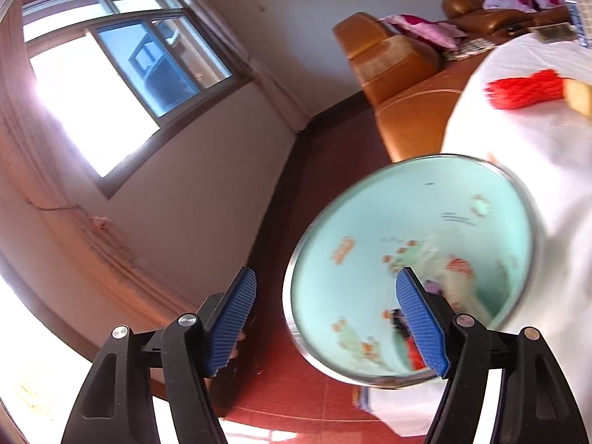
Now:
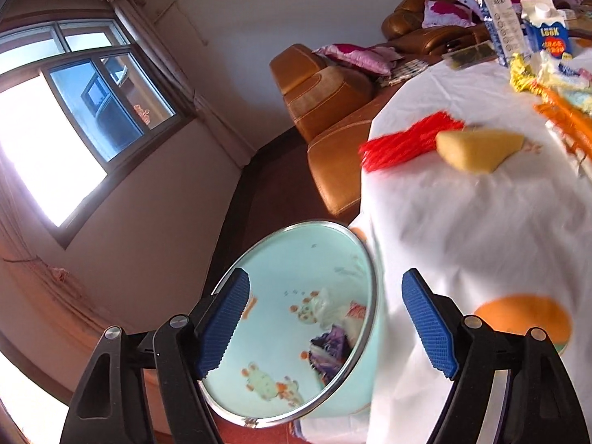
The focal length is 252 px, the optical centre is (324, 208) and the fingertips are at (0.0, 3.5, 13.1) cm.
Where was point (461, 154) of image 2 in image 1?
[588, 99]
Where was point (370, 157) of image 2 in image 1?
[501, 95]
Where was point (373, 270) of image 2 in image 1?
[523, 195]
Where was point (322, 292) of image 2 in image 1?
[431, 238]
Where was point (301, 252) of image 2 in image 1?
[412, 191]
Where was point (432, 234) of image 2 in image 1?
[579, 160]
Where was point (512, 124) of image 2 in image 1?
out of view
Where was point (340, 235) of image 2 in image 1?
[470, 168]
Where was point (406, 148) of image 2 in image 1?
[530, 93]
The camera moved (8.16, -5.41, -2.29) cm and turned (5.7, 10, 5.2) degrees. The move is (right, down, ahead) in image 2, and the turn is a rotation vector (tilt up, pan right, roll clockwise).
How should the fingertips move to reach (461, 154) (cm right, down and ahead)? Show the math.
Same point in image 1: (588, 99)
Lens distortion: too large to triangulate
Estimated depth ≈ 16.4 cm
Right of the camera ≈ 10.1 cm
Down from the camera ≈ -4.0 cm
Offset = (right, down, depth) − fingertips = (10.1, -4.0, 16.4) − (0.0, 3.5, 13.1) = (10.1, -7.5, 3.3) cm
Between the fingers? no
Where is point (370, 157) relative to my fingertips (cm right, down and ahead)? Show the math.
Same point in image 1: (501, 95)
Lens distortion: too large to triangulate
Estimated depth ≈ 23.2 cm
Right of the camera ≈ 4.4 cm
Down from the camera ≈ -4.8 cm
Offset = (right, down, depth) − fingertips = (4.4, -4.8, 23.2) − (0.0, 3.5, 13.1) = (4.4, -8.3, 10.1) cm
Between the fingers? no
